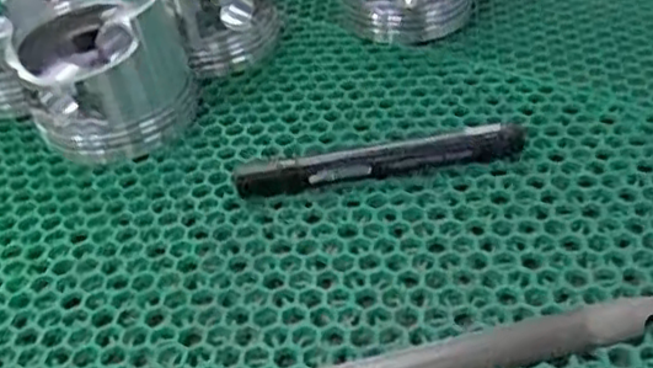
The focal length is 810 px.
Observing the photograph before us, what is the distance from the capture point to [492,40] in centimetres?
49.4

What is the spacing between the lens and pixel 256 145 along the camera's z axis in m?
0.440

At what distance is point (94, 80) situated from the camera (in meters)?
0.428

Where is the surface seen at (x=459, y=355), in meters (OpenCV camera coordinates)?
(0.052, 0.067, 0.316)

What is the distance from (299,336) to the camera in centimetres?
33.7

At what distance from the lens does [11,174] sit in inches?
17.77

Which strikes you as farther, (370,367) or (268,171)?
(268,171)

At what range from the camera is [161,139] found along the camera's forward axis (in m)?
0.459

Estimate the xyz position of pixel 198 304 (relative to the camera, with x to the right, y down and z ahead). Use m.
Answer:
(-0.055, 0.052, 0.359)

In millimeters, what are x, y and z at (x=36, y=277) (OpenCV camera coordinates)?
(-132, 43, 386)

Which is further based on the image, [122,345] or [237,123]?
[237,123]

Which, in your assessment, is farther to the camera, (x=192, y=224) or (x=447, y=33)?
(x=447, y=33)

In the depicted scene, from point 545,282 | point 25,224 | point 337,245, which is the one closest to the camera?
point 545,282

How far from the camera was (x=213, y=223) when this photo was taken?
397mm

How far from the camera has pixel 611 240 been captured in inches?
13.81

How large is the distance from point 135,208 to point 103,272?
43mm

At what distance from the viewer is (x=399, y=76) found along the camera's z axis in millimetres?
471

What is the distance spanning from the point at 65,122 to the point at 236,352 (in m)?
0.172

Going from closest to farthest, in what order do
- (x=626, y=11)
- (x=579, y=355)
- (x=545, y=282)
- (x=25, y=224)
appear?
(x=579, y=355) < (x=545, y=282) < (x=25, y=224) < (x=626, y=11)

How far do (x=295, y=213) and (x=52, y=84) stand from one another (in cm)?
14.1

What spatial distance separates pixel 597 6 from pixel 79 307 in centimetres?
35.9

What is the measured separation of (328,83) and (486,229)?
6.03 inches

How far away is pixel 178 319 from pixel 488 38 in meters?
0.262
